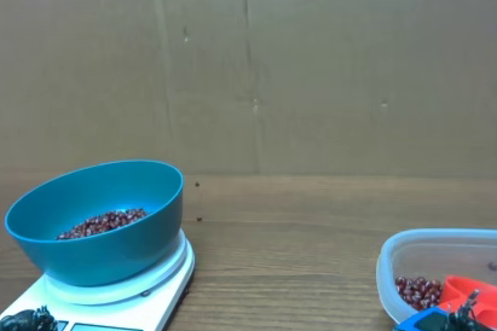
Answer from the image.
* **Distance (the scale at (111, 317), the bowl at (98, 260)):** 5.5 centimeters
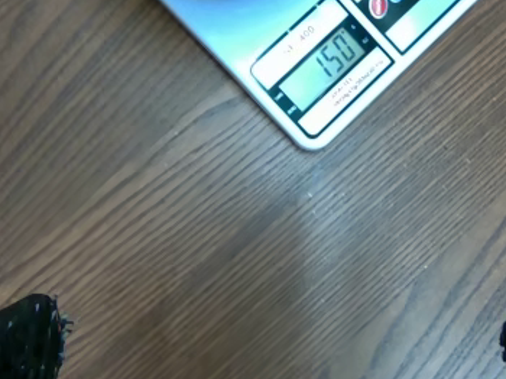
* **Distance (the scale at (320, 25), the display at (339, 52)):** 1.9 centimeters
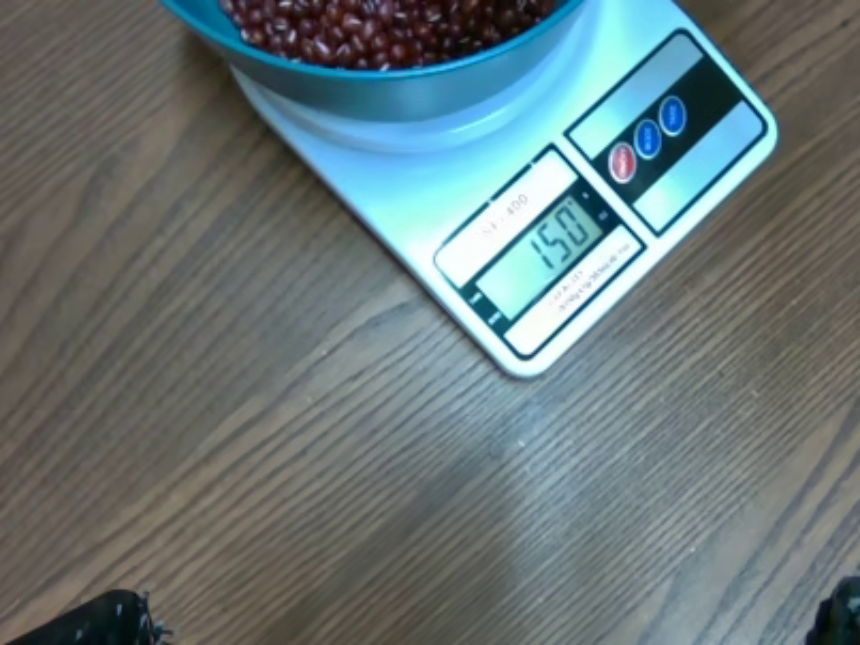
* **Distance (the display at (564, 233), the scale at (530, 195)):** 2.0 centimeters
